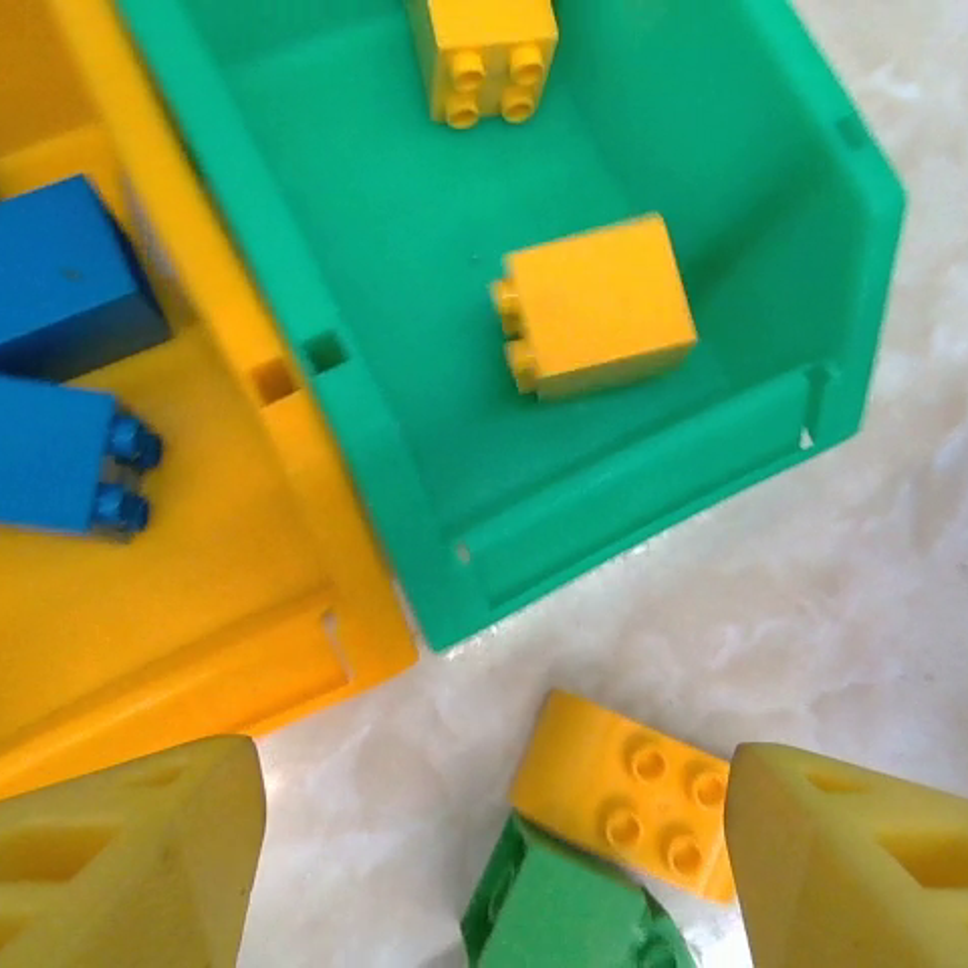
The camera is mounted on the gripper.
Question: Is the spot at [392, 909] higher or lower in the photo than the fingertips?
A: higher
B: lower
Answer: B

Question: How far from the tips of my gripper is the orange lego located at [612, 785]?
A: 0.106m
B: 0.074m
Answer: A

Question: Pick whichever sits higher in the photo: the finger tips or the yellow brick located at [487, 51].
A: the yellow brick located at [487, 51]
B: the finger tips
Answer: A

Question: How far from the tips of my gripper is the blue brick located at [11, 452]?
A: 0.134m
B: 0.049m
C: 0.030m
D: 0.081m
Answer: A

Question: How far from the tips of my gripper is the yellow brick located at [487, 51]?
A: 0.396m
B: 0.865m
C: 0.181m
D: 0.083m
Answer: C

